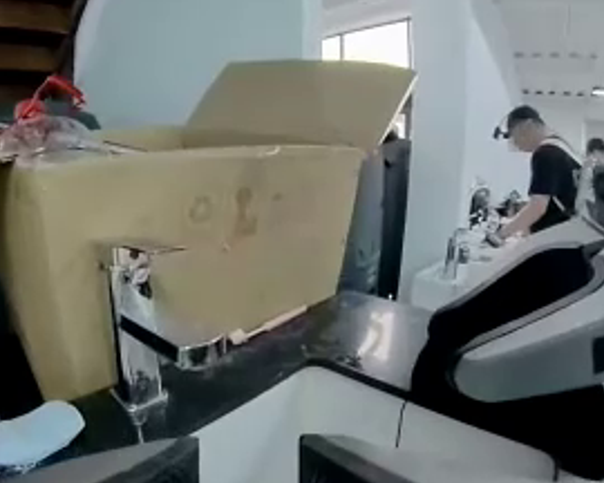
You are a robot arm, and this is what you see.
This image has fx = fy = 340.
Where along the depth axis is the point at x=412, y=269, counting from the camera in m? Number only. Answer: 1.59
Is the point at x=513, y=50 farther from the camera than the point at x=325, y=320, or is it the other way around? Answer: point at x=513, y=50
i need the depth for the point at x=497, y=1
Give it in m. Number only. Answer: 2.54
